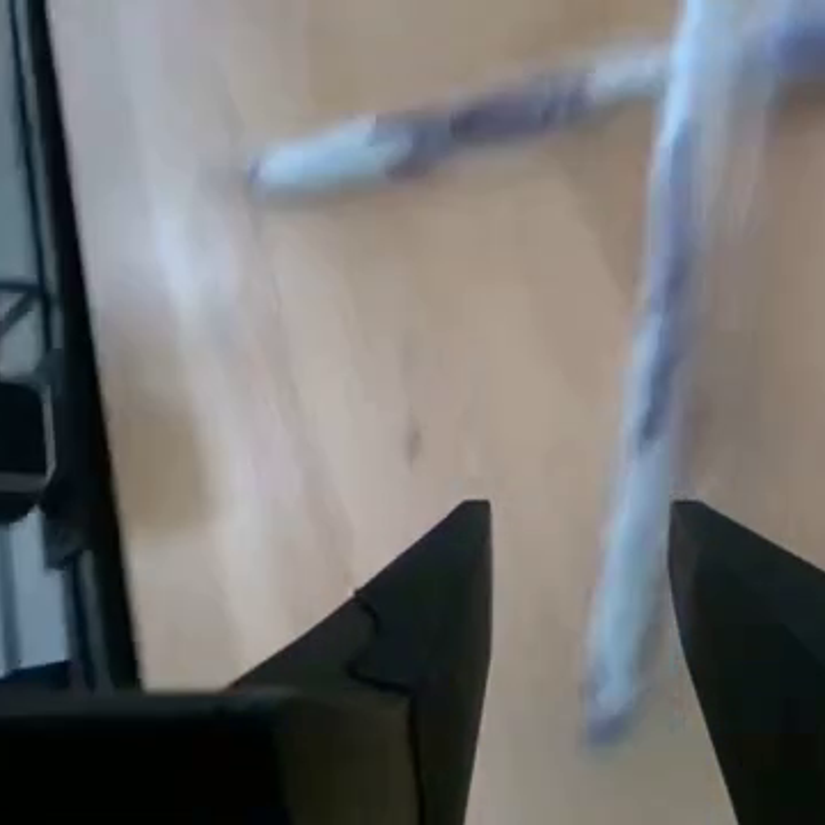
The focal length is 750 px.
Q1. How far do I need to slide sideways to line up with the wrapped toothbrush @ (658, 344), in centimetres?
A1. 1.7 cm to the right

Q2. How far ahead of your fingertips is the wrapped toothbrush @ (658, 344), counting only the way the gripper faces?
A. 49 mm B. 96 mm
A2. A.

